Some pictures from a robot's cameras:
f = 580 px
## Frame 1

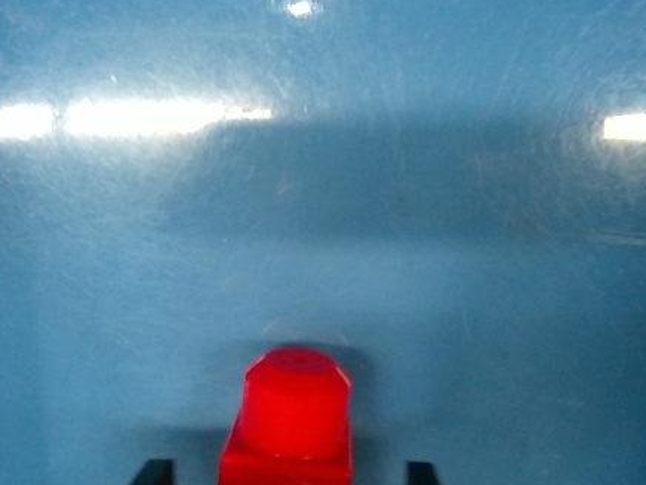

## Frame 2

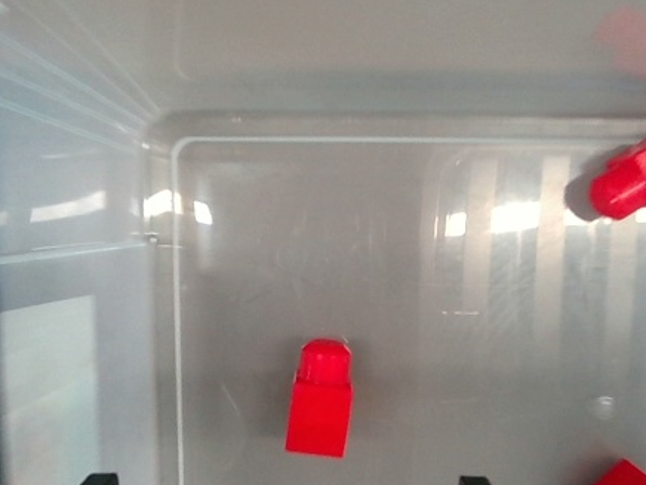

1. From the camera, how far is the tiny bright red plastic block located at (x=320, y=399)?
29.0 centimeters or so.
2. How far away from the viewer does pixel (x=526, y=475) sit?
Its depth is about 32.7 centimeters.
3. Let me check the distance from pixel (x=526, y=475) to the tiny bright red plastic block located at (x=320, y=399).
About 13.9 centimeters, straight-line.
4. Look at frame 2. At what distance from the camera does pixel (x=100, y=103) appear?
About 31.8 centimeters from the camera.
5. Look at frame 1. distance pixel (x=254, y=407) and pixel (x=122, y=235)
I get 5.7 centimeters.
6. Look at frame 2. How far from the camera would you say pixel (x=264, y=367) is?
I'd say 32.7 centimeters.
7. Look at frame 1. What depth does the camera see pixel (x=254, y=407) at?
It's roughly 13.3 centimeters from the lens.
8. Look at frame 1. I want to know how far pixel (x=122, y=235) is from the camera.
I'd estimate 15.1 centimeters.
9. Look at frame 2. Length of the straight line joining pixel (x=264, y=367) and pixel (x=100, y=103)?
The distance is about 17.1 centimeters.
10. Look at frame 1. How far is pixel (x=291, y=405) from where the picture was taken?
12.9 centimeters, roughly.
